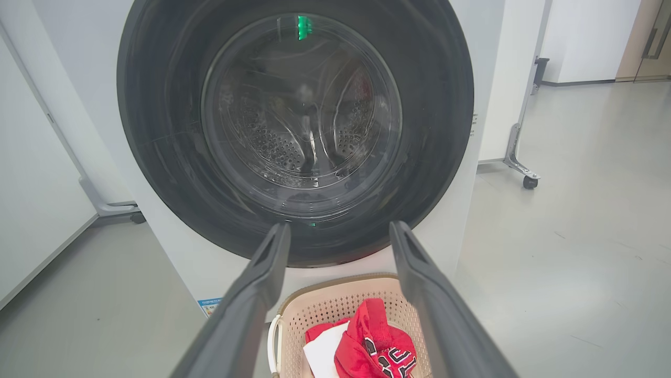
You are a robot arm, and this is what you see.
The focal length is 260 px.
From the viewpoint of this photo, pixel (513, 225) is 97.0 cm away.
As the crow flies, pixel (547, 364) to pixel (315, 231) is 60.0 cm.
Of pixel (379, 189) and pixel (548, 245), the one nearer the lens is pixel (379, 189).
